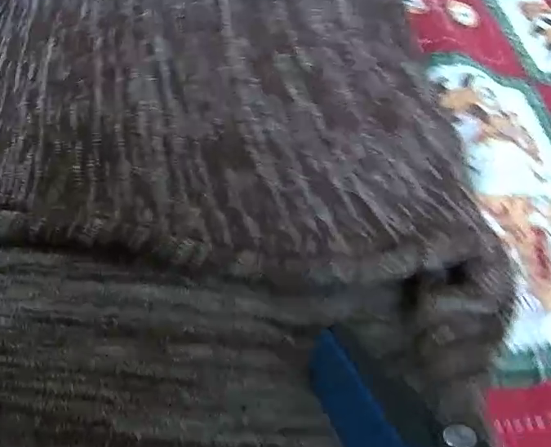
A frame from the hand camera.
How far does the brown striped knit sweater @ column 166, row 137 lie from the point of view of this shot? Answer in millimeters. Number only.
154
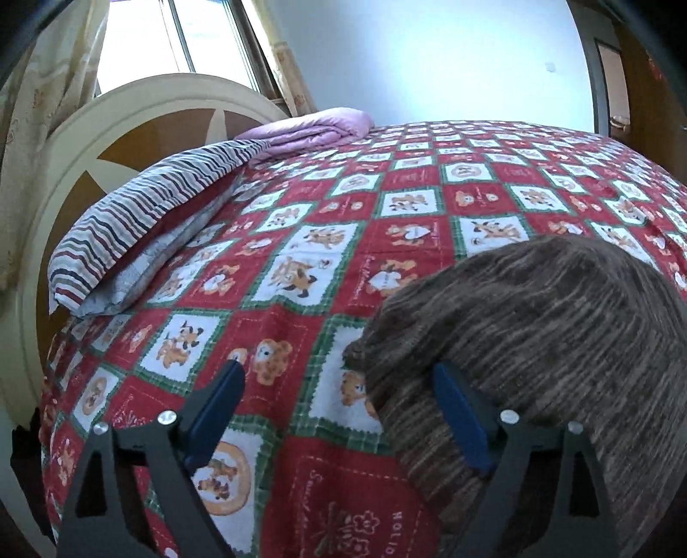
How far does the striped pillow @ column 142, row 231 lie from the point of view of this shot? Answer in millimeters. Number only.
308
